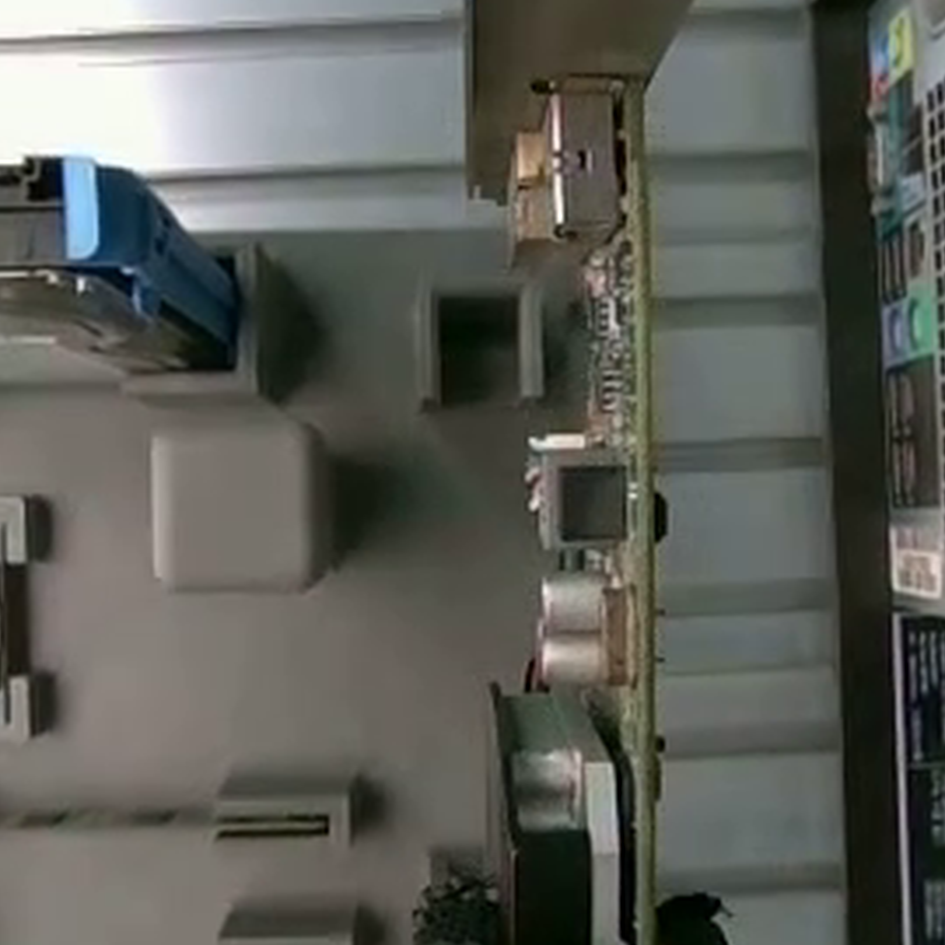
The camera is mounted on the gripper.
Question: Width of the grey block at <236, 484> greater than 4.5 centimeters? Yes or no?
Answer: No

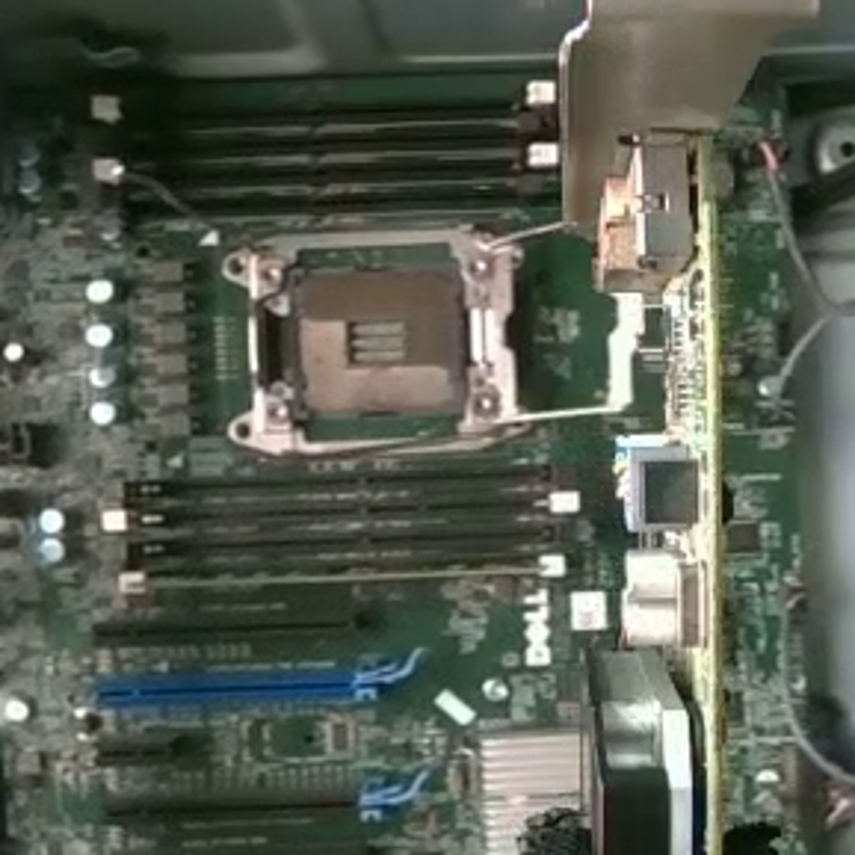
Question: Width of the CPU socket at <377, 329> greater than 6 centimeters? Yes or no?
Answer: Yes

